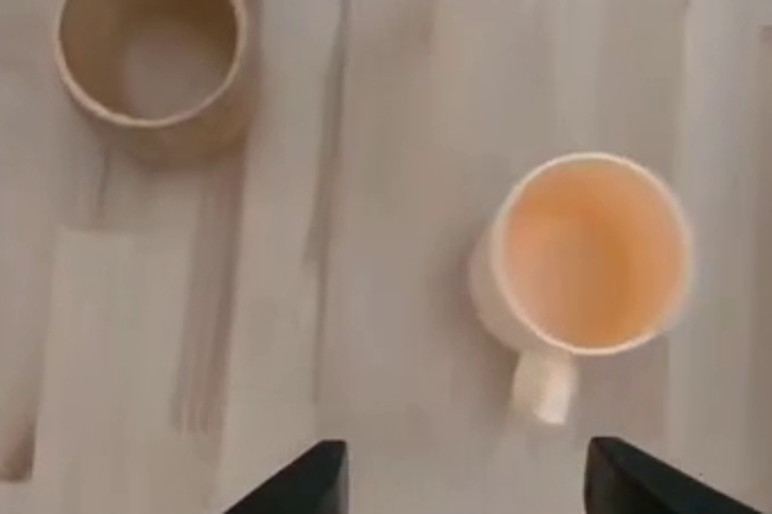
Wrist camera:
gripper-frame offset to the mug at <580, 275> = 8.6 cm to the right; 4.5 cm down; 27.6 cm forward
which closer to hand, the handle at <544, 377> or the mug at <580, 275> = the handle
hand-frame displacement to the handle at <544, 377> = 5.4 cm to the right; 7.0 cm down; 19.8 cm forward
